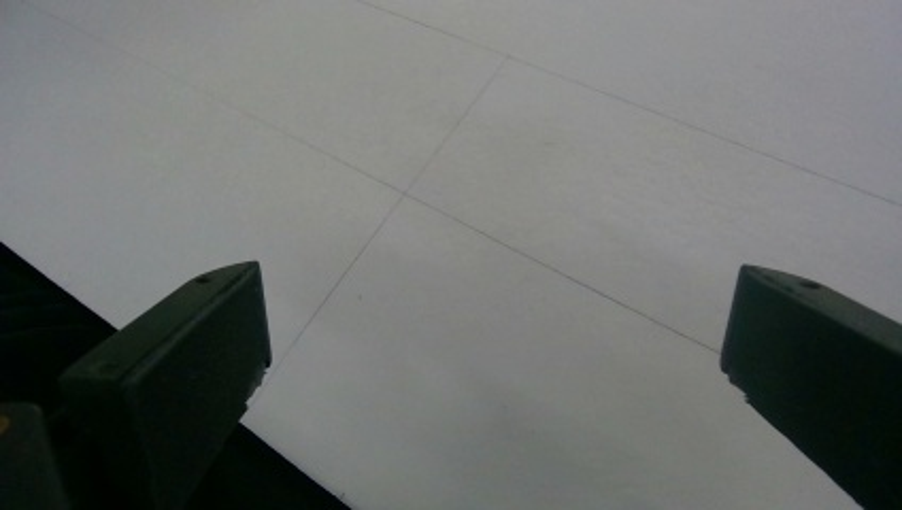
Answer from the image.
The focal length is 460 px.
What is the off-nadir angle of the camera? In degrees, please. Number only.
24
